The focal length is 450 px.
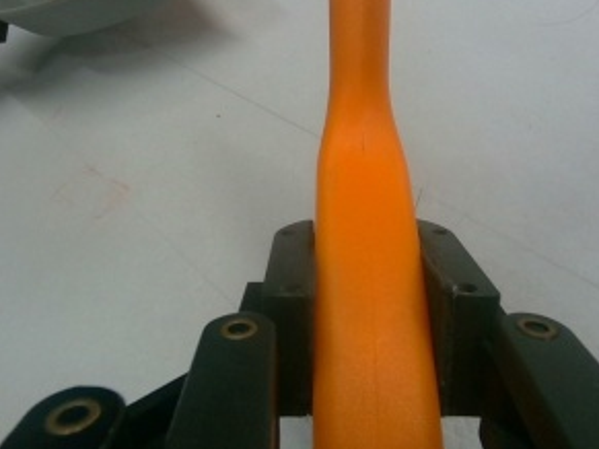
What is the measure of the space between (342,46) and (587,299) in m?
0.123

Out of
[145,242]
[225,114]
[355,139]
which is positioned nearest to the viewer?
[355,139]

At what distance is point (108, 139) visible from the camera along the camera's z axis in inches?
10.95

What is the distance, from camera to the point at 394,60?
26.0cm

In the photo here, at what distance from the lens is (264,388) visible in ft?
0.190

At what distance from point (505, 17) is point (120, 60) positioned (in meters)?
0.262

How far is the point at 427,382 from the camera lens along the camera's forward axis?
0.246 feet

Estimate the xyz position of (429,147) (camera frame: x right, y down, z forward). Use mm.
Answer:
(63, -37, 214)

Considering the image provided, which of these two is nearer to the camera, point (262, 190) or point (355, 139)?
point (355, 139)

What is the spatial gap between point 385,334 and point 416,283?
0.043 ft

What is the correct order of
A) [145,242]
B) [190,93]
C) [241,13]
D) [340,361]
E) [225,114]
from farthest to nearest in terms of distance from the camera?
[241,13], [190,93], [225,114], [145,242], [340,361]

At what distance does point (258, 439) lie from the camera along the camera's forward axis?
0.049 m

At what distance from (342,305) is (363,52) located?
7.0cm

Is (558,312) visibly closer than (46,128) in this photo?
Yes

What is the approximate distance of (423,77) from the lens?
0.806ft

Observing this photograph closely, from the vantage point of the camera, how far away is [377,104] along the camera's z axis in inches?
4.85

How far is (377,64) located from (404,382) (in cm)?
8.4

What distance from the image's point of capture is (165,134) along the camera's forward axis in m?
0.268

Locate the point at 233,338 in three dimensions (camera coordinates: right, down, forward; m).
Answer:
(-0.010, 0.017, 0.068)

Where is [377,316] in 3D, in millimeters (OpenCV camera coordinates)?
(14, 17, 81)

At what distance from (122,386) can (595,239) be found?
19.3 centimetres

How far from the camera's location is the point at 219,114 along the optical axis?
268 millimetres

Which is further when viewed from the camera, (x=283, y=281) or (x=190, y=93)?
(x=190, y=93)
